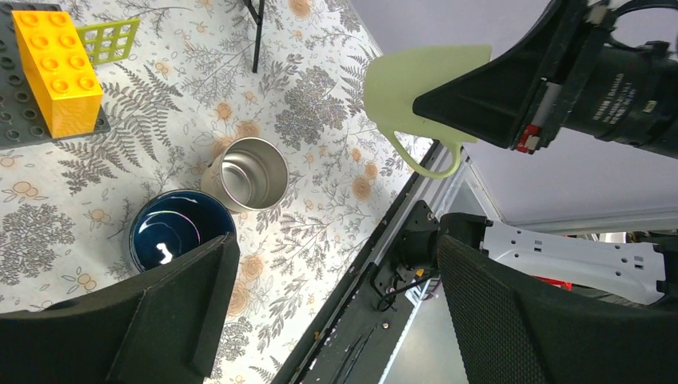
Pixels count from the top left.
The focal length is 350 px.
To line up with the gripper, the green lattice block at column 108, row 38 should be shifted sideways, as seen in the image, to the right.
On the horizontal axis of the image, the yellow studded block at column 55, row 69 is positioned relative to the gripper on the left.
